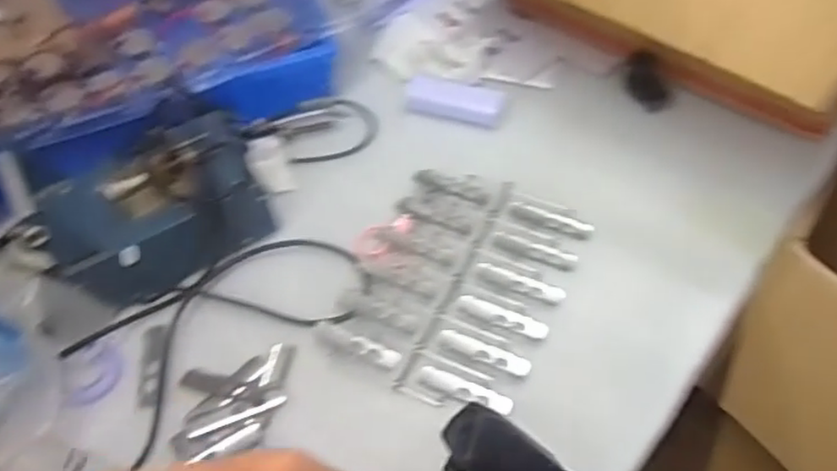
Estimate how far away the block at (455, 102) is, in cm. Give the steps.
Edges: (405, 90), (504, 110)
True size ≈ 10.8 cm
Size in pixels = √((504 - 405)² + (110 - 90)²) = 101 px
Focal length ≈ 660 px
Depth = focal length × true size / size in pixels = 660 × 10.8 / 101 = 70.6 cm
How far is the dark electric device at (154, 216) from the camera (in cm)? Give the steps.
Edges: (52, 268), (247, 157)
True size ≈ 20.2 cm
Size in pixels = √((247 - 52)² + (268 - 157)²) = 224 px
Depth = focal length × true size / size in pixels = 660 × 20.2 / 224 = 59.5 cm
